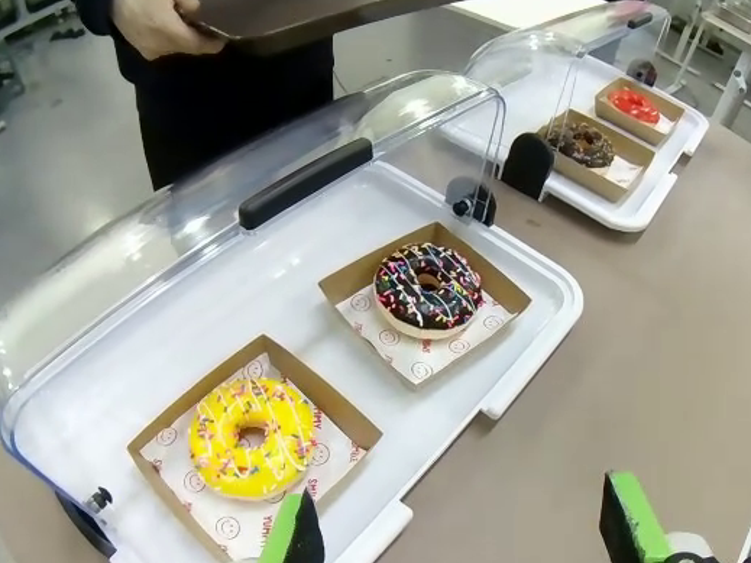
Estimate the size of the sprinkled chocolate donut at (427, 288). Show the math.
True size ≈ 8.9 cm
Edges: (396, 252), (459, 329)
Size in pixels = √((459 - 396)² + (329 - 252)²) = 99 px
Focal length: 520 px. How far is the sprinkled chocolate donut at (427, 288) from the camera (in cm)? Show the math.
Depth = focal length × true size / size in pixels = 520 × 8.9 / 99 = 46.7 cm
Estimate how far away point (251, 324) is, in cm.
43.6
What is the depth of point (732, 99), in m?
1.824
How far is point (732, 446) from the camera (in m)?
0.446
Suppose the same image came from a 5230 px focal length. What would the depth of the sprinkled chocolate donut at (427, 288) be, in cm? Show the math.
Depth = focal length × true size / size in pixels = 5230 × 8.9 / 99 = 470.2 cm
